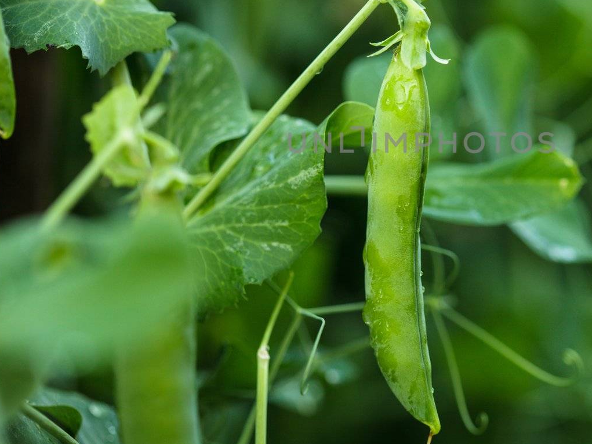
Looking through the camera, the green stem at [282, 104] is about 24.2 centimeters away.
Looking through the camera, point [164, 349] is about 22.8 centimeters away.
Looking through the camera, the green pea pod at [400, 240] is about 24.6 centimeters away.
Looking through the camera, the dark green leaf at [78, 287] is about 17.3 centimeters away.
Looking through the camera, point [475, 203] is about 32.2 centimeters away.
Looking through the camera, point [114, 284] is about 17.3 centimeters away.
